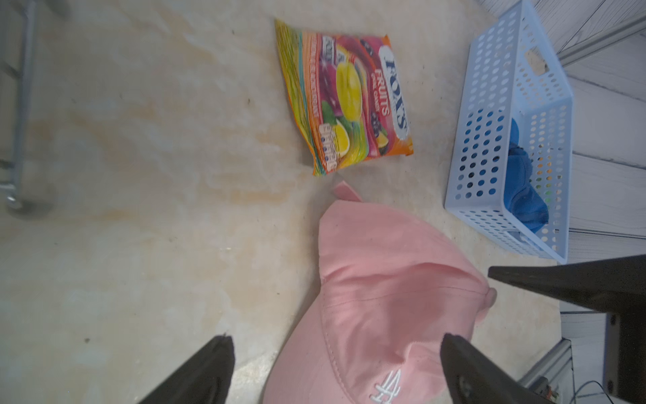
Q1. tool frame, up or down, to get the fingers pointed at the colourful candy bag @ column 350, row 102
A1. In the gripper frame, the vertical direction toward the colourful candy bag @ column 350, row 102 is up.

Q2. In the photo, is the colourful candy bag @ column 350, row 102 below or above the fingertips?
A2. In the photo, the colourful candy bag @ column 350, row 102 is above the fingertips.

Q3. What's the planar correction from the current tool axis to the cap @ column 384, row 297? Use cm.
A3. The sideways and vertical offset from the gripper's axis to the cap @ column 384, row 297 is 4.5 cm right and 5.6 cm down.

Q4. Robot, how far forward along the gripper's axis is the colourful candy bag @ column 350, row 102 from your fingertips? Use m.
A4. The gripper's remaining advance to be level with the colourful candy bag @ column 350, row 102 is 0.181 m.

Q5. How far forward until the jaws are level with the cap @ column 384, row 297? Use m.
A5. Along where the gripper points, the separation between its tips and the cap @ column 384, row 297 is 0.077 m.

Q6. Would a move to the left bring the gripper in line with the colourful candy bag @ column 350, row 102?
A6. Nope.

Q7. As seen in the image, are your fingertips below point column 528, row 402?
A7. Nope.

